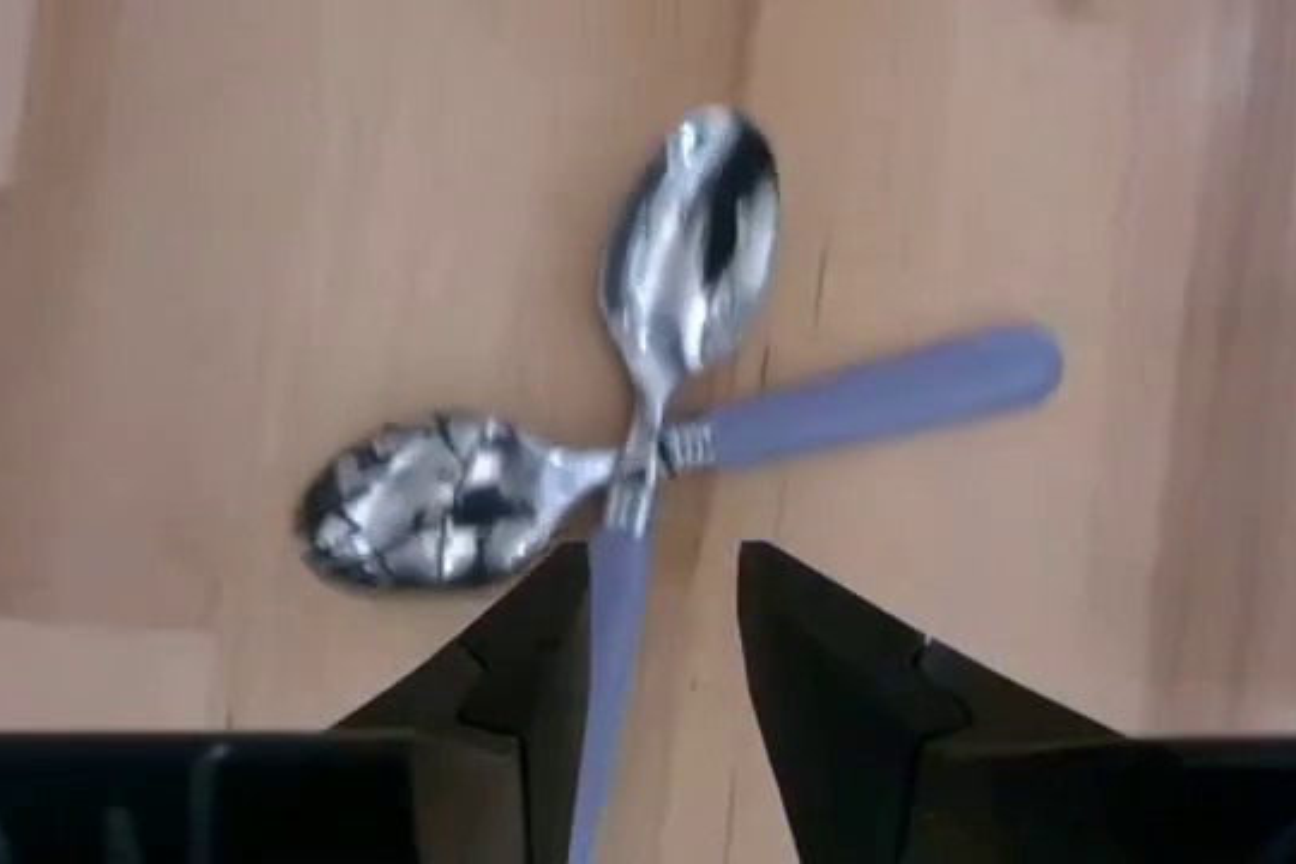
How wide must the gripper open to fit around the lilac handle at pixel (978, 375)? The lilac handle at pixel (978, 375) is roughly 0.7 inches across.
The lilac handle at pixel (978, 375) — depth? The z-distance from the camera to the lilac handle at pixel (978, 375) is 6.7 inches.
